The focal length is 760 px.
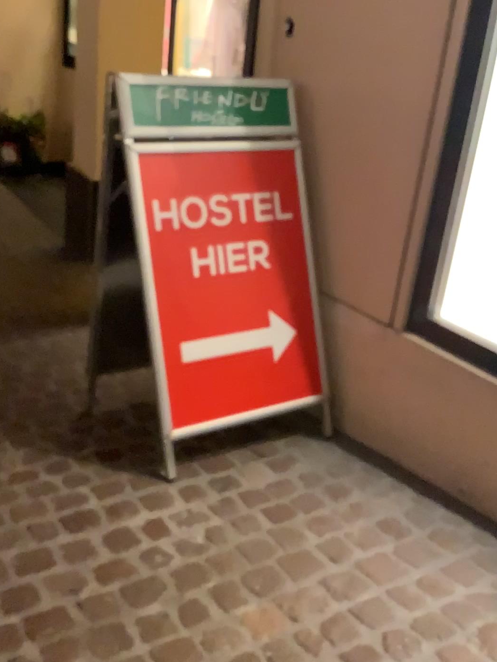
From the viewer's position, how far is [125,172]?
220cm

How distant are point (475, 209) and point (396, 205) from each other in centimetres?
23

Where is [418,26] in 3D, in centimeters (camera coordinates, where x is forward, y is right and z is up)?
(212, 48, 85)

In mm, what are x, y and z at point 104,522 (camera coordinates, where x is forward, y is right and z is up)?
(2059, -388, -515)

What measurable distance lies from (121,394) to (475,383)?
1.28m

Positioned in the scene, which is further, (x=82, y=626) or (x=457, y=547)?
(x=457, y=547)

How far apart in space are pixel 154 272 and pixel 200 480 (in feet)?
2.07

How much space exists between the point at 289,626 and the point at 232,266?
3.59ft

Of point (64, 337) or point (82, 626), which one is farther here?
point (64, 337)

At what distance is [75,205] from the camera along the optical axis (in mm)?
4603

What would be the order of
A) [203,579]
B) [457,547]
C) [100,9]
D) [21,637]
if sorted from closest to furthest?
[21,637]
[203,579]
[457,547]
[100,9]

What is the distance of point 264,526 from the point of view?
6.78 ft

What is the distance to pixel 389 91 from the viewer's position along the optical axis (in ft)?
7.35

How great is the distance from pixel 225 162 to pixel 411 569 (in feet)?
4.20

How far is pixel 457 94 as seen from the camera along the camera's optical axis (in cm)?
206

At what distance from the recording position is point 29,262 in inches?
168

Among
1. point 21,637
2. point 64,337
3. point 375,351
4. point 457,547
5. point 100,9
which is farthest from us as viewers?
point 100,9

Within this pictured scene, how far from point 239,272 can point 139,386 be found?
697mm

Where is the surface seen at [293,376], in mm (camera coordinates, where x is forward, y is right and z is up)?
(2505, 146, -148)

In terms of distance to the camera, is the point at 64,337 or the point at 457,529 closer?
the point at 457,529

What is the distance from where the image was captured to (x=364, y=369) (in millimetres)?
2492

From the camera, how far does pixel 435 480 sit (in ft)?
7.53

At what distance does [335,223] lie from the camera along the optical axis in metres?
2.50
